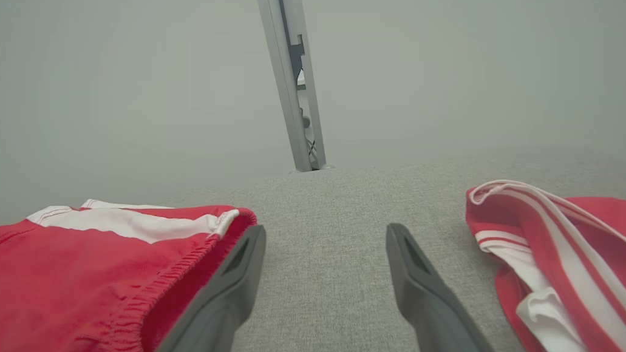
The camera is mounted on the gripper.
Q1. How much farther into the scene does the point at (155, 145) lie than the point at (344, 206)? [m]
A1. 0.387 m behind.

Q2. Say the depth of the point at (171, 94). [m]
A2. I'd say 0.625 m.

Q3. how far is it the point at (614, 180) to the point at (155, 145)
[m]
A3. My estimate is 0.742 m.

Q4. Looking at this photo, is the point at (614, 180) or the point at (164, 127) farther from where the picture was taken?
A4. the point at (164, 127)

